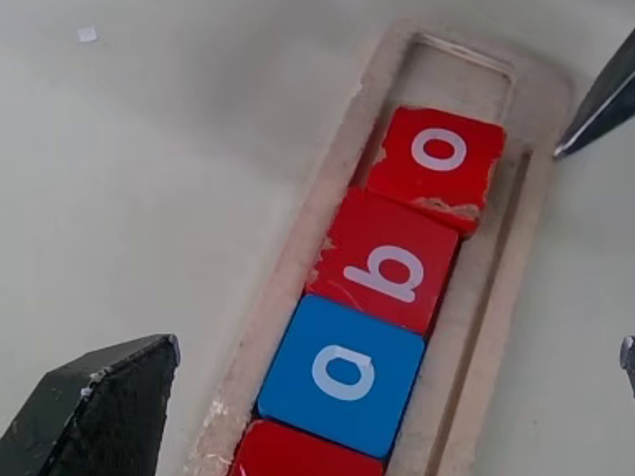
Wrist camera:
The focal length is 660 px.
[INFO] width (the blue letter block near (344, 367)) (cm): 3
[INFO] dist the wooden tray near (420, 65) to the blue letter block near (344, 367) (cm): 10
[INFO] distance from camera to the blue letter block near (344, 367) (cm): 15
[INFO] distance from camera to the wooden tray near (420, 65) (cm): 19
